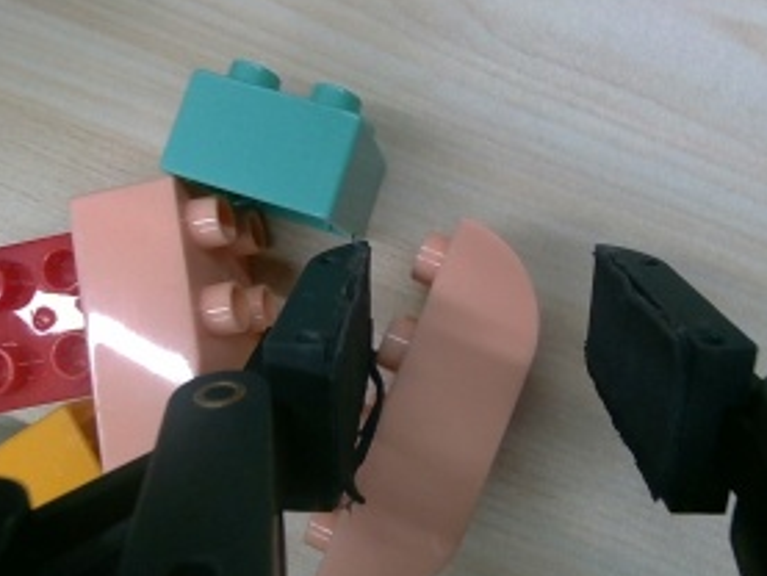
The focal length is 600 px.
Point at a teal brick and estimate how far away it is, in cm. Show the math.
Position in the image: (275, 148)
Opposite edges: (260, 207), (295, 96)
Size in pixels = √((295 − 260)² + (207 − 96)²) = 116 px
True size ≈ 2.0 cm
Distance from the camera = focal length × true size / size in pixels = 600 × 2.0 / 116 = 10.3 cm
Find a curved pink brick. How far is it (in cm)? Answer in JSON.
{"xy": [455, 405], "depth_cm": 8.6}
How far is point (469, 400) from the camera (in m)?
0.087
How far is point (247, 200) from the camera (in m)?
0.107
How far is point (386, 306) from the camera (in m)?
0.128
